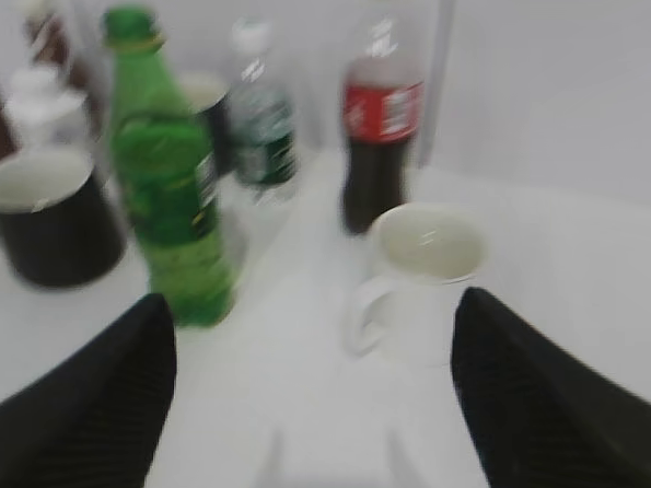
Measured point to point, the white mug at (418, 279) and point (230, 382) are 13.2 cm apart.
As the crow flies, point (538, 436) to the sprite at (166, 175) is 25.9 cm.
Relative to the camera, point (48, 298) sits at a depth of 40.5 cm.
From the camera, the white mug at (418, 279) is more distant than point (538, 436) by 22.5 cm.
